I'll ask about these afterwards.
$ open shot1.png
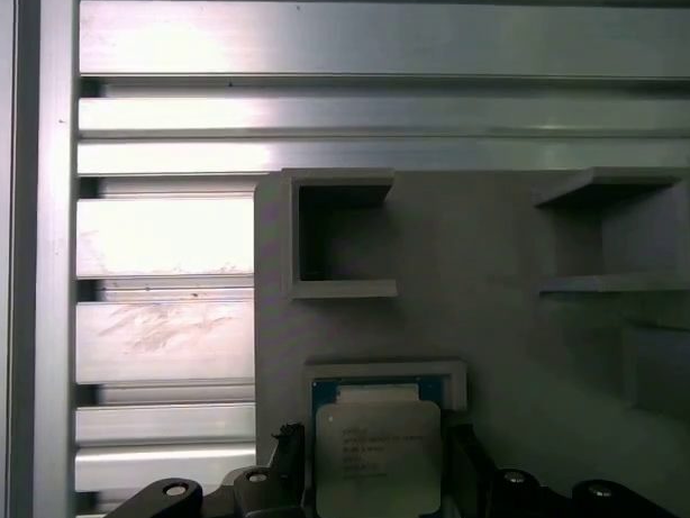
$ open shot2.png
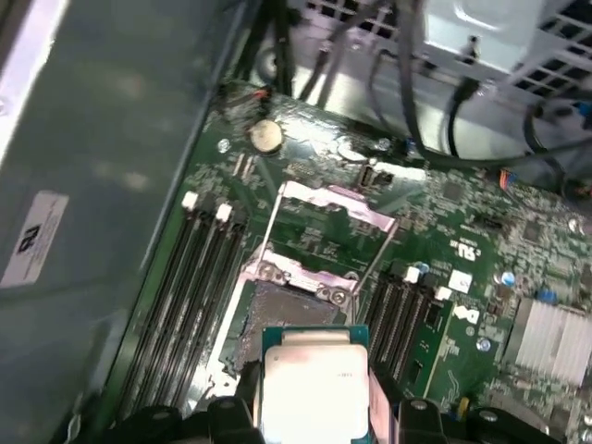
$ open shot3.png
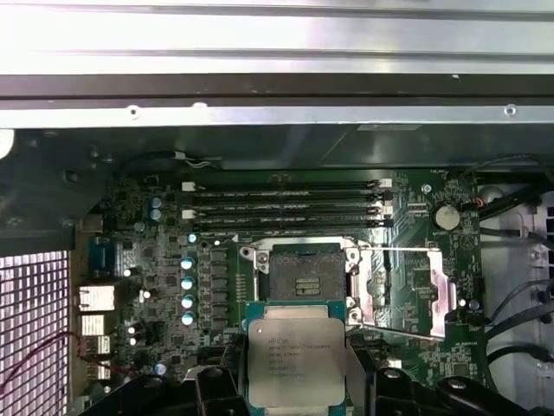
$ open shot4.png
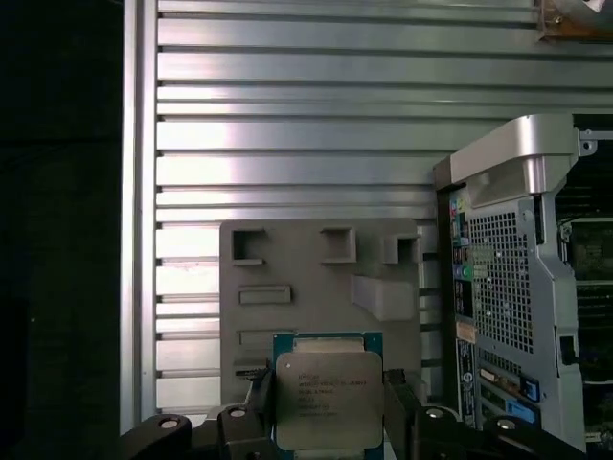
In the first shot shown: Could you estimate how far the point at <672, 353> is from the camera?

The camera is 150 mm from the point at <672, 353>.

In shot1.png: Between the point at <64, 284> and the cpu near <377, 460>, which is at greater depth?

The point at <64, 284> is the farther one.

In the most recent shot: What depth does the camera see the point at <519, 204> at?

About 296 mm.

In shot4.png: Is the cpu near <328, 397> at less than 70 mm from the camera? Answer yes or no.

no

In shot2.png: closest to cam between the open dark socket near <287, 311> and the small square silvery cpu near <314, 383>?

It's the small square silvery cpu.

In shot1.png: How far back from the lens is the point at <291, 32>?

179 mm or so.

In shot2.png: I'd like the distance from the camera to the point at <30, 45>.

Around 77 mm.

